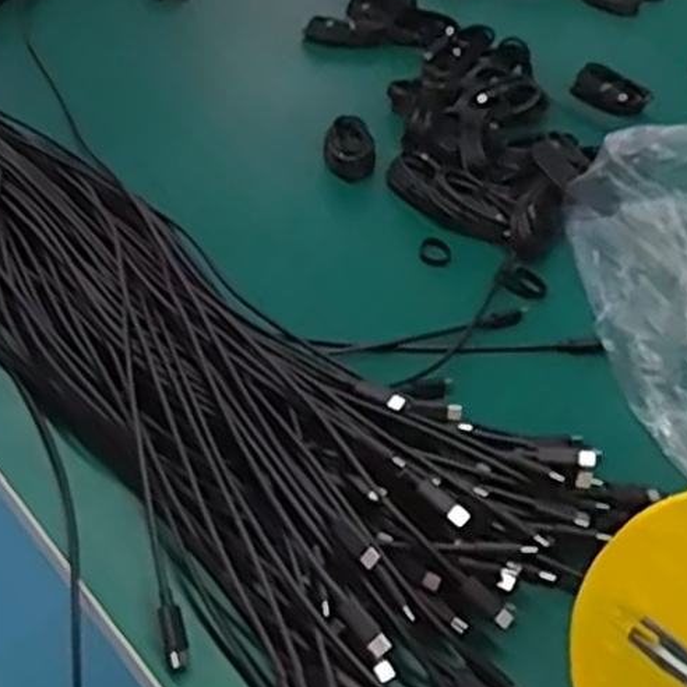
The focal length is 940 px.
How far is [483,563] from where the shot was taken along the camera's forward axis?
435mm

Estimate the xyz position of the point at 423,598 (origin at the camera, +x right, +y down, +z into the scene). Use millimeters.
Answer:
(37, 118, 437)

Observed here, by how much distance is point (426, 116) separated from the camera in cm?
76.3

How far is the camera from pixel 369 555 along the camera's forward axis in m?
0.417

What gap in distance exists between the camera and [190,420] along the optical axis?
47.6 cm

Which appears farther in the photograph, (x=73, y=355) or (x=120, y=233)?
(x=120, y=233)

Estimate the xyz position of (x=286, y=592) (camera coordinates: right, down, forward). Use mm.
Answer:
(-26, 113, 428)

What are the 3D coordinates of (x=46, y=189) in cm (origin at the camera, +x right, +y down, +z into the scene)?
(-20.1, -10.4, 62.6)

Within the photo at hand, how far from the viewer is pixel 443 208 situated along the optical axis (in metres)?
0.698

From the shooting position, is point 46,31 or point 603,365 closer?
point 603,365

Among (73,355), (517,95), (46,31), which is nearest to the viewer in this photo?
(73,355)

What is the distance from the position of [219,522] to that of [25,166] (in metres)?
0.332

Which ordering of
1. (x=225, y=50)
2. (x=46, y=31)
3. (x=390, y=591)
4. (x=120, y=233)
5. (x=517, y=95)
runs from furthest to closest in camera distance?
(x=225, y=50), (x=46, y=31), (x=517, y=95), (x=120, y=233), (x=390, y=591)

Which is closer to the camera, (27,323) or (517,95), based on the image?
(27,323)

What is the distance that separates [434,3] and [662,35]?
0.775ft

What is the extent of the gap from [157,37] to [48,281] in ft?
1.785

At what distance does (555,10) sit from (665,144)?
0.466 m

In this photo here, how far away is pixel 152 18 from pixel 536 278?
0.567 metres

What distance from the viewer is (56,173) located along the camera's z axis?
2.152ft

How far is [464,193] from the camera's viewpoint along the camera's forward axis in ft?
2.281

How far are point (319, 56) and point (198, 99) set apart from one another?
18.8 centimetres

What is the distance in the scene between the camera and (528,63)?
0.901 m

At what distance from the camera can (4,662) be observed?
1.396 meters
